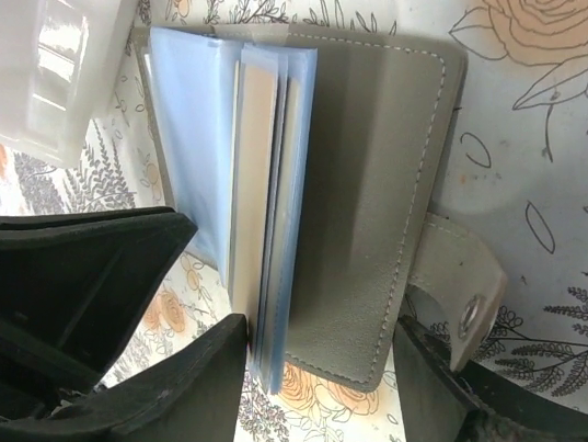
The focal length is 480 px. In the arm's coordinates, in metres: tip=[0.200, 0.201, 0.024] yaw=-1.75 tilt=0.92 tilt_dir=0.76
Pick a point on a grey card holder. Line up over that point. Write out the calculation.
Grey card holder: at (390, 77)
Spot straight below the gripper: (336, 319)
Offset right in the picture ≈ 0.011 m
Offset up in the picture ≈ 0.073 m
Picture right, in the arm's axes = (cos(yaw), sin(yaw)) = (cos(-1.75), sin(-1.75)) = (-0.178, -0.984)
Picture up, in the arm's axes = (-sin(yaw), cos(yaw)) = (0.984, -0.178)
Move = offset right * picture right + offset up * picture up = 0.011 * (-0.178, -0.984) + 0.073 * (0.984, -0.178) = (0.070, -0.024) m
Target = tip + move = (0.200, 0.201) + (0.070, -0.024) = (0.270, 0.177) m
Length of the move = sqrt(0.070^2 + (-0.024)^2) = 0.074 m
Lined up before the move (within 0.02 m)? 0.074 >= 0.02, so no
